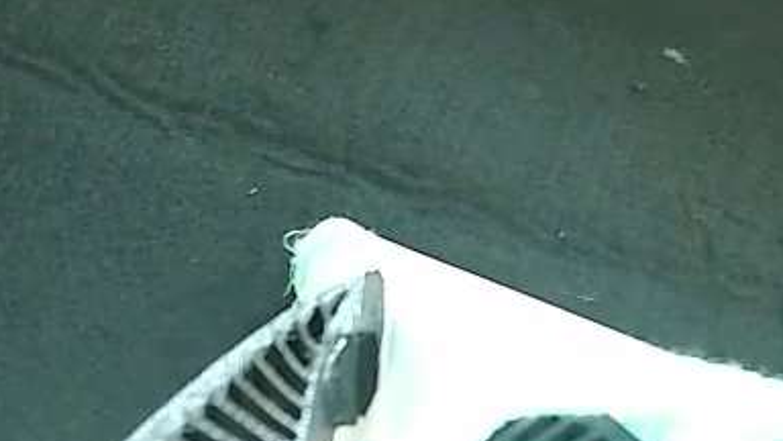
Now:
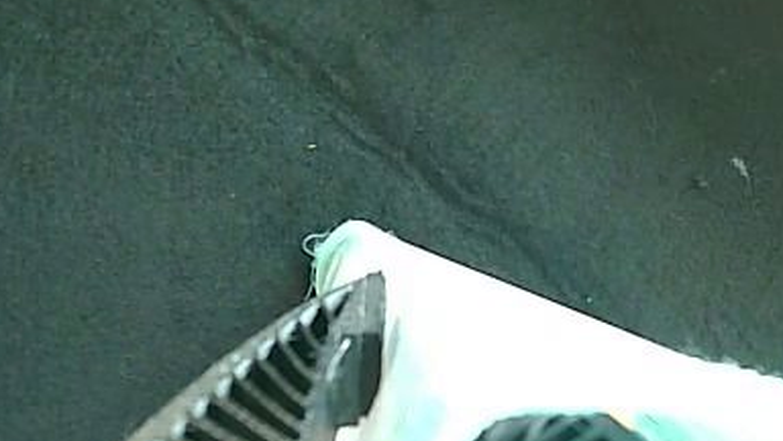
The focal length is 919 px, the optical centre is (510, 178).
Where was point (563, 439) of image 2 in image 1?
on the gripper
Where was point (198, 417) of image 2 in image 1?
on the gripper
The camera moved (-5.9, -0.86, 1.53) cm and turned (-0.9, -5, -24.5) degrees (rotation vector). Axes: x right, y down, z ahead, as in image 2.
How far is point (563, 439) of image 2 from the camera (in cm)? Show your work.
Same point in image 1: it moves with the camera, so can't triangulate
Depth ≈ 9.9 cm
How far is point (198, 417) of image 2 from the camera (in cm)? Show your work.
Same point in image 1: it moves with the camera, so can't triangulate
Depth ≈ 9.8 cm
